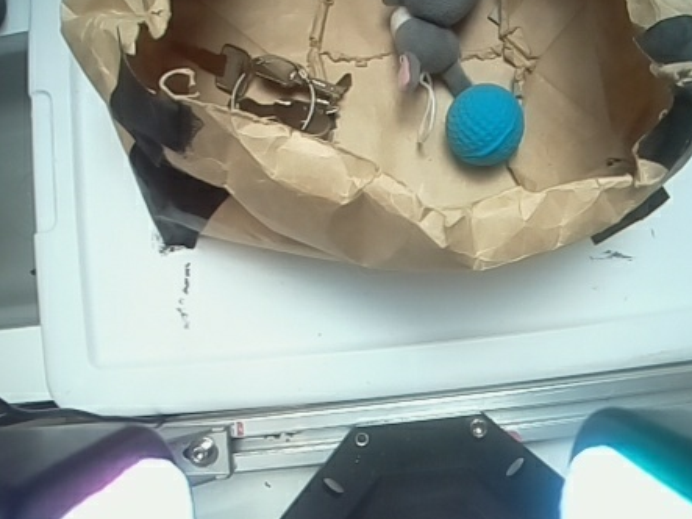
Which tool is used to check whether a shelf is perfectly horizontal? A spirit level
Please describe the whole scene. A crumpled brown container patched with black tape sits on a white plastic surface, holding a blue textured ball, a gray plush toy and some metal pieces on rings. Below it runs a silver metal rail, with a black bracket at the bottom of the view. Two blurry, brightly lit gripper fingers show at the lower corners.
At what distance from the camera does the gray animal at 433,2 appear in m? Reply in plain English. The gray animal at 433,2 sits about 0.259 metres away.
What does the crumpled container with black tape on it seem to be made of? It seems to be made of brown paper.
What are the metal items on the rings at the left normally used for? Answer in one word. Unlocking
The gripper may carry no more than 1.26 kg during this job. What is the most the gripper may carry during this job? The gripper may carry at most 1.26 kg.
